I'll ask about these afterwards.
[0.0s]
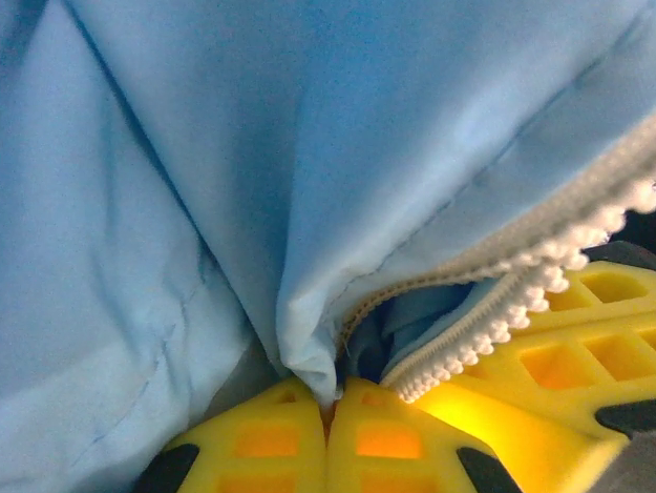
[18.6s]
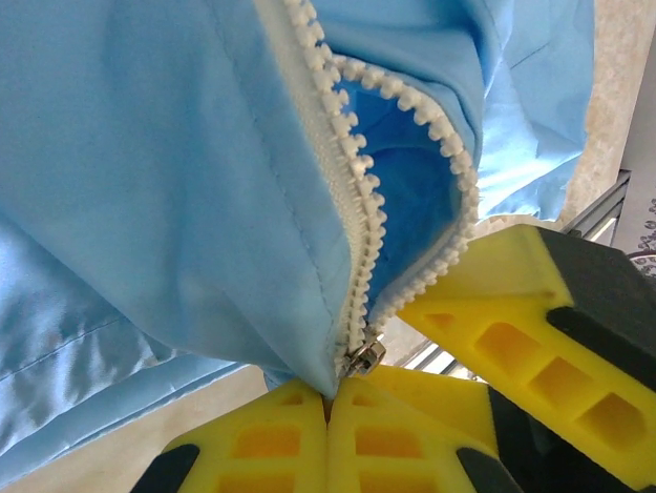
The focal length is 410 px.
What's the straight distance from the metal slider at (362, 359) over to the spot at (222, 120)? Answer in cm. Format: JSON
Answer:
{"answer_cm": 5.7}
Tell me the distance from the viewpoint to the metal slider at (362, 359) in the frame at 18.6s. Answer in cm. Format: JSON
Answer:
{"answer_cm": 9.1}
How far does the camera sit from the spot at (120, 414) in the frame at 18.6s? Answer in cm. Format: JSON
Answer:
{"answer_cm": 13.8}
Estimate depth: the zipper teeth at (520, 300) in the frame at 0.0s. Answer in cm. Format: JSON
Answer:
{"answer_cm": 6.6}
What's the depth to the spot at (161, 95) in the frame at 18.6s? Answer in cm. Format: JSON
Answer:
{"answer_cm": 7.3}
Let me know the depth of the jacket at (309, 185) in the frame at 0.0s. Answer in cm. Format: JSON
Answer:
{"answer_cm": 6.6}
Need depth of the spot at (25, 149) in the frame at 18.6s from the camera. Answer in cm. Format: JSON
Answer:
{"answer_cm": 7.8}
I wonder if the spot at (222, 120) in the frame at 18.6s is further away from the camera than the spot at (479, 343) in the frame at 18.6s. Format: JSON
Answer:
{"answer": false}
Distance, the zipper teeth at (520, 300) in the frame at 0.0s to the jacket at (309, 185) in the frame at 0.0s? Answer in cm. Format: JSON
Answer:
{"answer_cm": 3.8}
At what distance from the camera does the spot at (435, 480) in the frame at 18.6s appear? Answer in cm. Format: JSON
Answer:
{"answer_cm": 5.4}
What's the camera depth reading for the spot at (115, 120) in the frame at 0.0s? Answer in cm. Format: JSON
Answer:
{"answer_cm": 6.8}
